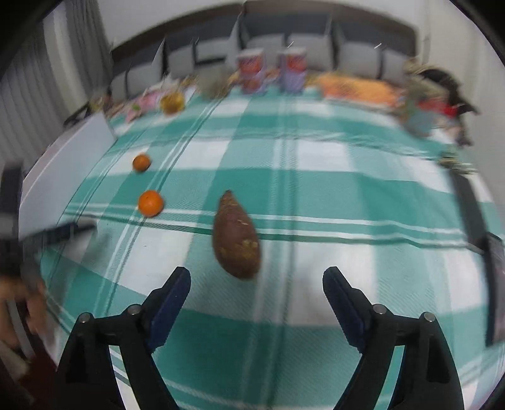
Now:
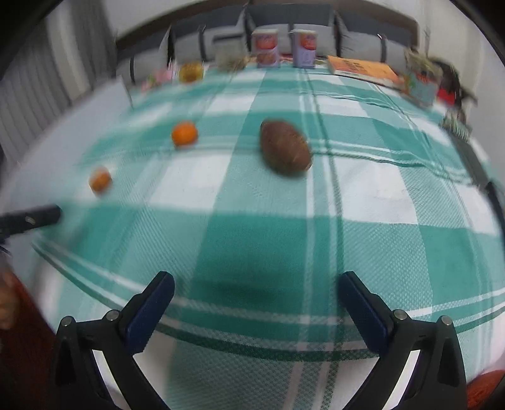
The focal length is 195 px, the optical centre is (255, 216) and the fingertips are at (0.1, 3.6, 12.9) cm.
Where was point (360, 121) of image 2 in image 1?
[340, 179]
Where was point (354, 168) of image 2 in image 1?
[317, 259]
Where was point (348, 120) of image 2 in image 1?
[326, 180]
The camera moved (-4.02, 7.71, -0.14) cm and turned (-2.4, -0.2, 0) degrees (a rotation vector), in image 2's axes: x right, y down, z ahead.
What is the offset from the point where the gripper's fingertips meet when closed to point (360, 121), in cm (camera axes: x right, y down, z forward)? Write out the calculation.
Match in image 1: (340, 179)
Lens distortion: too large to triangulate
Estimated depth ≈ 21.7 cm
Right of the camera ≈ 14.5 cm
Down from the camera ≈ -13.2 cm
Offset = (right, down, depth) - fingertips = (14.5, -13.2, 21.7) - (0.1, 3.6, 12.9) = (14.4, -16.8, 8.8) cm
Between the fingers? no
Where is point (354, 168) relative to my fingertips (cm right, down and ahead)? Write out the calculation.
Match in image 1: (317, 259)
Lens distortion: too large to triangulate
Estimated depth ≈ 16.6 cm
Right of the camera ≈ 9.5 cm
Down from the camera ≈ -4.6 cm
Offset = (right, down, depth) - fingertips = (9.5, -4.6, 16.6) - (0.1, 3.6, 12.9) = (9.4, -8.2, 3.7) cm
Between the fingers? no
